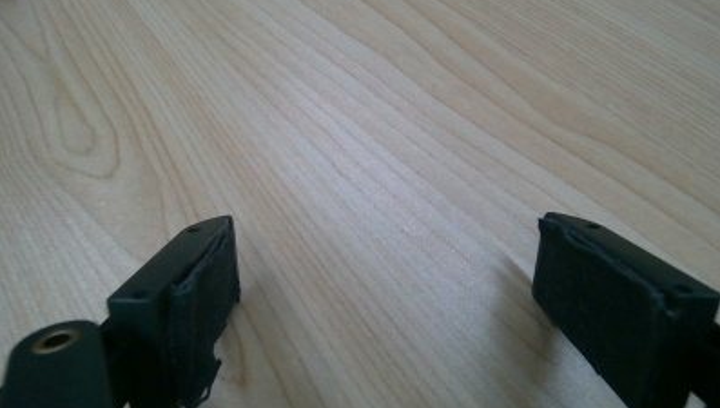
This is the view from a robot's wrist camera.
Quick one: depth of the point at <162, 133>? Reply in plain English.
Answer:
Measured from the camera, the point at <162, 133> is 12.8 centimeters away.
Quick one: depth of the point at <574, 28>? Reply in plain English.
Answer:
Measured from the camera, the point at <574, 28> is 15.8 centimeters away.
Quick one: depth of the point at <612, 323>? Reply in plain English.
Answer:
Measured from the camera, the point at <612, 323> is 6.6 centimeters away.
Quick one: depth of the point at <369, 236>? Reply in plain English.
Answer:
Measured from the camera, the point at <369, 236> is 11.1 centimeters away.
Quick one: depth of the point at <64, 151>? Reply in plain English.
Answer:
Measured from the camera, the point at <64, 151> is 12.3 centimeters away.
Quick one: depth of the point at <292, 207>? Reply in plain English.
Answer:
Measured from the camera, the point at <292, 207> is 11.5 centimeters away.
